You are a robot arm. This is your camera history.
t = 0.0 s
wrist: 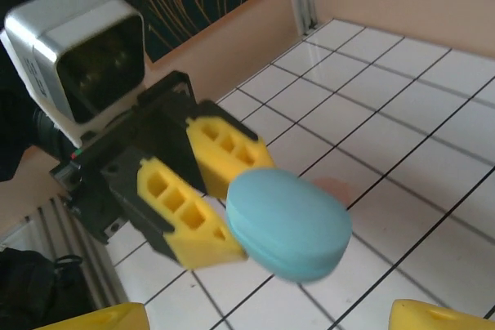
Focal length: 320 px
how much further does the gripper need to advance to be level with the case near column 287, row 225 1.7 inches.
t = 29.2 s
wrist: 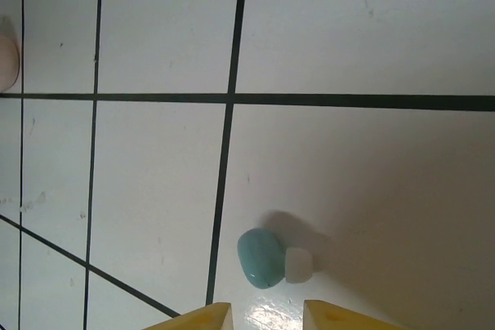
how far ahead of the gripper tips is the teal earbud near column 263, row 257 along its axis 0.8 inches.
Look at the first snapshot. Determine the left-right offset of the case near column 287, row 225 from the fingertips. 0.3 inches to the right.
